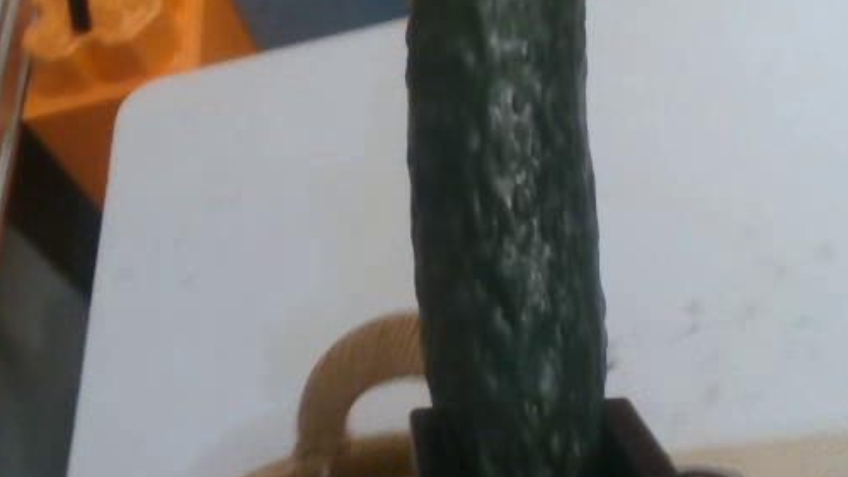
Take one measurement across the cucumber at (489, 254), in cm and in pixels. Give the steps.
Actual size ≈ 2.8 cm
Edge pixels: (415, 259), (597, 249)
Apparent size = √((597 − 415)² + (259 − 249)²) = 182 px
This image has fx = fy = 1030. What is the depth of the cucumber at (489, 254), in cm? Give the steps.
Depth = focal length × actual size ÷ apparent size = 1030 × 2.8 ÷ 182 = 15.8 cm
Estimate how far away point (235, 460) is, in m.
0.461
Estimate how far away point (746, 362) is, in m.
0.422
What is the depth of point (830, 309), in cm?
42.5
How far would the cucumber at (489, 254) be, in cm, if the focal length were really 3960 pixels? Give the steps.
Depth = focal length × actual size ÷ apparent size = 3960 × 2.8 ÷ 182 = 60.9 cm
